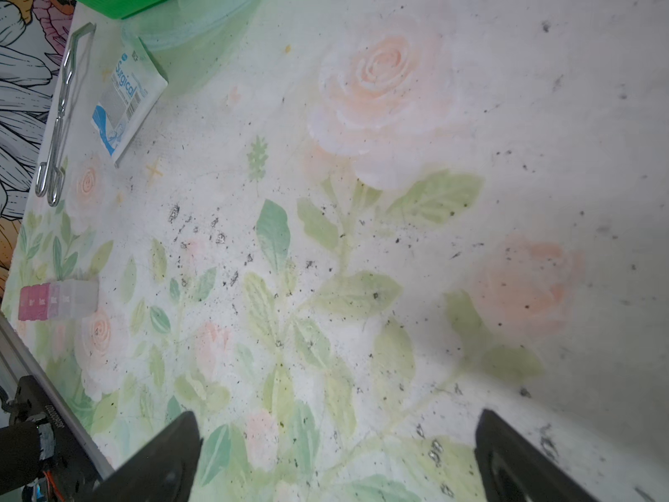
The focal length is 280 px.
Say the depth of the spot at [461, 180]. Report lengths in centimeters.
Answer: 15.7
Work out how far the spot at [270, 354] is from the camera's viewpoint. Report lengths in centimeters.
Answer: 20.0
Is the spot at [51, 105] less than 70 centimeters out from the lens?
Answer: yes
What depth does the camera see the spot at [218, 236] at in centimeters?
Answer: 24.0
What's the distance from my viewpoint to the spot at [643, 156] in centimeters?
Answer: 12.4
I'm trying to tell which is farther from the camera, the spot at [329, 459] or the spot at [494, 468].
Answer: spot at [329, 459]
